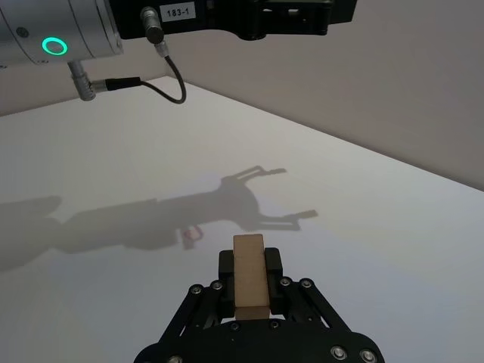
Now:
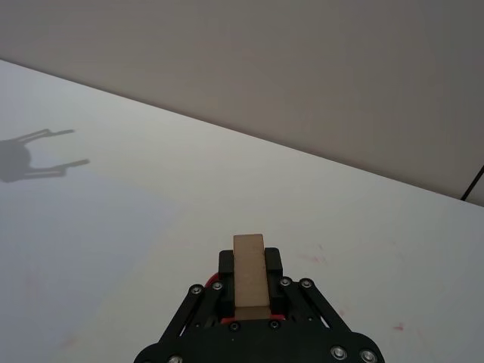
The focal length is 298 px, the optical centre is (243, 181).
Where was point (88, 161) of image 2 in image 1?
[316, 213]
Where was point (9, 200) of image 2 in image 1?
hidden
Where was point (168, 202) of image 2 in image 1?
[435, 288]
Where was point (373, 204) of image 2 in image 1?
out of view
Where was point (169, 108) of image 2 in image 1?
[375, 149]
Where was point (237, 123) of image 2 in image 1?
[474, 179]
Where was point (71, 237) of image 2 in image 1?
hidden
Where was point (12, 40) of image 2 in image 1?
[210, 69]
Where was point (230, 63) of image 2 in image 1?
out of view
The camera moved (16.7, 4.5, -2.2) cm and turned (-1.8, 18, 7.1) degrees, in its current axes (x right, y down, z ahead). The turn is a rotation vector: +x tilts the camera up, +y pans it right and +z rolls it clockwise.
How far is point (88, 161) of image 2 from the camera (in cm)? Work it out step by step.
In image 1: (316, 213)
Lens distortion: small
Corrected for the turn = (316, 213) rotated by (1.8, -18, -7.1) degrees = (224, 199)
Disparity in x = 224 − 88 = 136 px
Pixels from centre = 224 − 243 = -19 px
Depth = (focal length × move right − pixels from centre × move ahead) ÷ disparity = (298 × 16.7 − (-19) × (-2.2)) ÷ 136 = (4976.6 − 41.8) ÷ 136 = 4934.8 ÷ 136 = 36.3 cm
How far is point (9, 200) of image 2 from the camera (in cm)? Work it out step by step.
In image 1: hidden, so can't triangulate
Depth ≈ 29.5 cm
